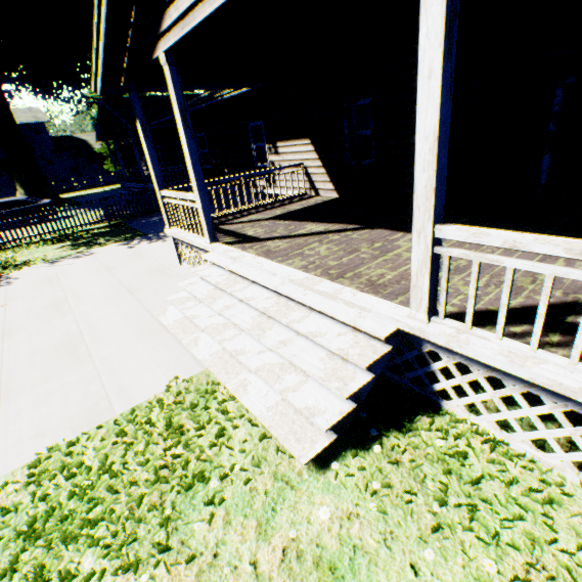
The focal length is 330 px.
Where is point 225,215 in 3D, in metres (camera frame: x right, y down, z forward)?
(-1.96, -2.26, 9.82)

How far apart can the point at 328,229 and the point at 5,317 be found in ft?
25.1

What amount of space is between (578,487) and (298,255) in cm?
453

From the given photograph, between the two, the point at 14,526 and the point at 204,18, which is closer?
the point at 14,526

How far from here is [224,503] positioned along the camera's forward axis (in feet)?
9.88

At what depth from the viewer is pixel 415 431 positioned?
345 cm

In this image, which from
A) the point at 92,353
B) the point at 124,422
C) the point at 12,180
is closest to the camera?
the point at 124,422

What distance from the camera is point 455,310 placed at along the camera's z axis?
11.9 feet

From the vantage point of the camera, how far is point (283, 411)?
3.69 meters

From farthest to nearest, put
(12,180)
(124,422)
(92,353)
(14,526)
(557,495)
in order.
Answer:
(12,180), (92,353), (124,422), (14,526), (557,495)

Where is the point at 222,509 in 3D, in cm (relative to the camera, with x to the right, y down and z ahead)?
(-62, 198, 296)

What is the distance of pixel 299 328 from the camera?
13.4 feet

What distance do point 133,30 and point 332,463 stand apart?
803 cm

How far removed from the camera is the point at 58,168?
41838 millimetres

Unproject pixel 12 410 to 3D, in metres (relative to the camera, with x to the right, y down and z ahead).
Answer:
(-3.86, 1.67, 4.55)

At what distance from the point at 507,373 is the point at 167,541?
10.8 feet

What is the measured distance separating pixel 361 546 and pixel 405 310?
2.18m

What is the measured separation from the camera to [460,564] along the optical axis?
2.40 metres

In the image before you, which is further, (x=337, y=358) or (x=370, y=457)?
(x=337, y=358)

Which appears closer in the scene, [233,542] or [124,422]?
[233,542]

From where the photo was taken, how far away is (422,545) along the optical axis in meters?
2.53

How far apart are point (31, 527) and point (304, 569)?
8.39 ft

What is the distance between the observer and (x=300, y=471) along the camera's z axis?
10.5 ft
